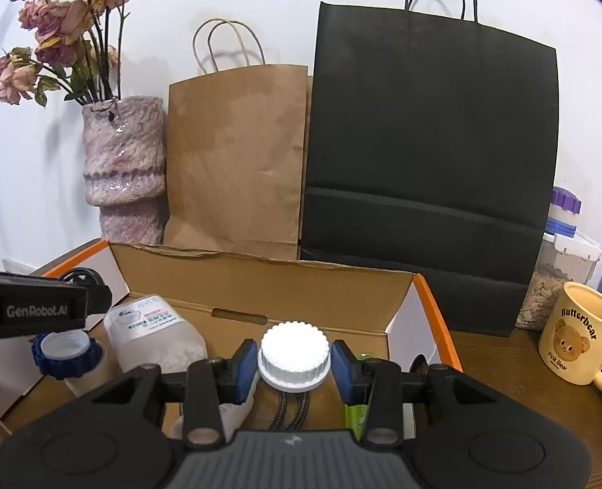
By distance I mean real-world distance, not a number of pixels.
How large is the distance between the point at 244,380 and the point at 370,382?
44 millimetres

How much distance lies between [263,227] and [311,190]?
0.292 feet

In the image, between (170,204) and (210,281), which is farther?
(170,204)

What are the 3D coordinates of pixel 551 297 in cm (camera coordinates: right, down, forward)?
(29.4, 5.2, 26.3)

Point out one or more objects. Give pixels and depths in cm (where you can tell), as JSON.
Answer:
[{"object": "lidded jar", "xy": [555, 282], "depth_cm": 25.8}, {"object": "white ribbed cap", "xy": [293, 354], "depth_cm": 13.6}, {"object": "yellow bear mug", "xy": [576, 339]}, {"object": "clear labelled bottle", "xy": [154, 335]}, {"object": "box", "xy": [269, 286], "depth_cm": 28.2}]

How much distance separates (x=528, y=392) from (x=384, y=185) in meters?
0.242

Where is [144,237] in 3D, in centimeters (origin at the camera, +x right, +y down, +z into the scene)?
(-22.8, -1.5, 40.6)

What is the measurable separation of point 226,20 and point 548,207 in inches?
17.31

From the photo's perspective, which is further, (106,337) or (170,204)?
(170,204)

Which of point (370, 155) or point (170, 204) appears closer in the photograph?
point (370, 155)

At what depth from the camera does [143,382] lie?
7.2cm

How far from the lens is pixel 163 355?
0.189 metres

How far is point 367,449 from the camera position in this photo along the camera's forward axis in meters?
0.050

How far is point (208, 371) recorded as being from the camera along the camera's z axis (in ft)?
0.279

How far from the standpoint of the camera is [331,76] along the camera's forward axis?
25.8 cm

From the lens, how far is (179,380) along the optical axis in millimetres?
84

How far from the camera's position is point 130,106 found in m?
0.325

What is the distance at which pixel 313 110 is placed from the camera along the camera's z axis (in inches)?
10.73
